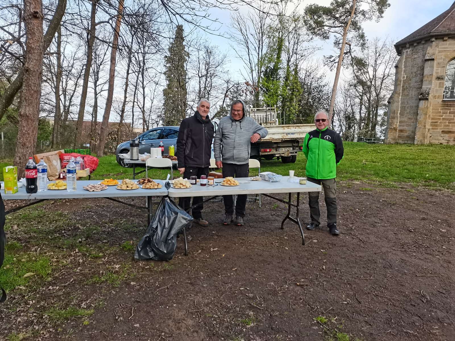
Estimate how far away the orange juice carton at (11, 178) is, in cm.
295.9
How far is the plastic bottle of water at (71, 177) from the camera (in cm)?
314.8
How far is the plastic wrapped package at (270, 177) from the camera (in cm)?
416.0
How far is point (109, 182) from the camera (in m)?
3.58
